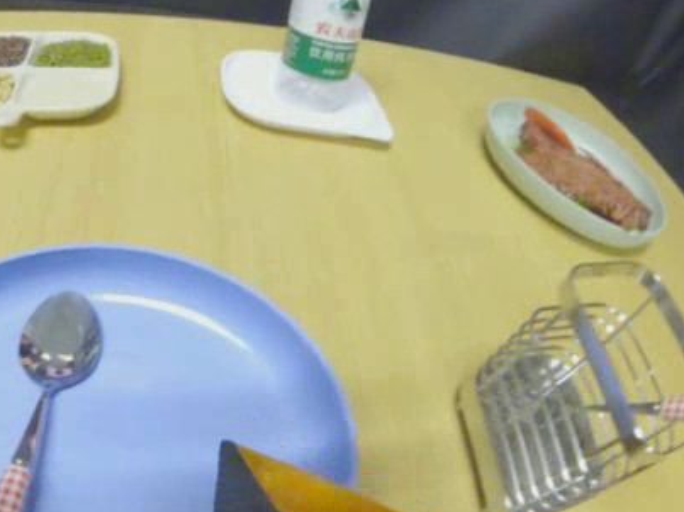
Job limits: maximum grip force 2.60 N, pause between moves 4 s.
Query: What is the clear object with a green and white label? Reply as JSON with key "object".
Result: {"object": "bottle"}
Query: What's farther from the viewpoint: the spot at pixel (80, 99) or the blue plate seen at (190, 419)? Answer in a sentence.
Result: That's the spot at pixel (80, 99).
Query: Compute the norm of the vector from the blue plate seen at (190, 419) to the spoon seen at (24, 456). Answer in a sentence.
Result: They're about 73mm apart.
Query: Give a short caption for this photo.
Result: Dishes and utensils on a wooden table
Query: Depth estimate for the food dish seen at (576, 177), please. Answer in a sentence.
Result: The camera is 464mm from the food dish seen at (576, 177).
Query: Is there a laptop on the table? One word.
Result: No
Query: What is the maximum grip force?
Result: The maximum grip force is 2.60 N.
